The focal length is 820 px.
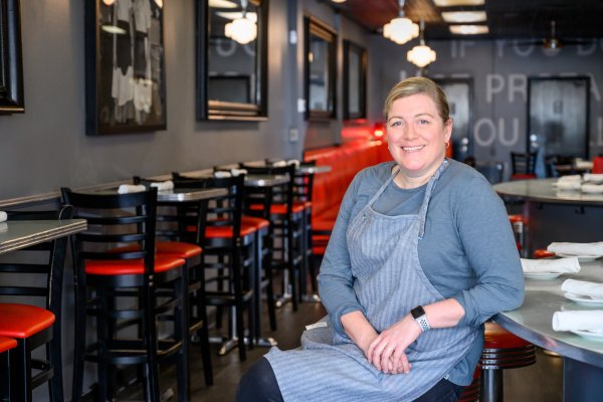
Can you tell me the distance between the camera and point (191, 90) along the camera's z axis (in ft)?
19.9

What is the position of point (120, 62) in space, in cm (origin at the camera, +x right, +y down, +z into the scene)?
(-104, -80, 471)

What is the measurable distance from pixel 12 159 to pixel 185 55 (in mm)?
2401

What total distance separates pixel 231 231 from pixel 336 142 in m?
6.54

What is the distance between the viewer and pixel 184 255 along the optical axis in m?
4.13

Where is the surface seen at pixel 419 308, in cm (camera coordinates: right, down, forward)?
(30, 27, 207)

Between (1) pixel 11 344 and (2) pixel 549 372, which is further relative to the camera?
(2) pixel 549 372

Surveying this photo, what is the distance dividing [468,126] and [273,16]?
27.9ft

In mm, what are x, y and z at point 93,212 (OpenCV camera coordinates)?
(-1076, 60, 4238)

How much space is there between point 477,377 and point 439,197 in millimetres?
817

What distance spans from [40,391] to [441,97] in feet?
8.45

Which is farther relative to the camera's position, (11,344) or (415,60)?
(415,60)

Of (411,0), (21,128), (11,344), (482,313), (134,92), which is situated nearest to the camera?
(482,313)

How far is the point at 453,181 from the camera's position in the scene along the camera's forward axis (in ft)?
7.13

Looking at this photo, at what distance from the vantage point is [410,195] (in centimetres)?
228

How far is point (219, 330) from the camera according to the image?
6.00 meters

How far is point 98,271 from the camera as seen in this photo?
369 centimetres

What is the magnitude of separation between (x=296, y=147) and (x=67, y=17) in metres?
4.92

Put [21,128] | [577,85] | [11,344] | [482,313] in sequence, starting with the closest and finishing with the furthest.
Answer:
[482,313]
[11,344]
[21,128]
[577,85]

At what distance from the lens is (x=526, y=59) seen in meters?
15.6

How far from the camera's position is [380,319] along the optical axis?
7.12 feet

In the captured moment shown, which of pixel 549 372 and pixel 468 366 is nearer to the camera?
pixel 468 366

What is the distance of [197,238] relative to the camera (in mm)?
4473
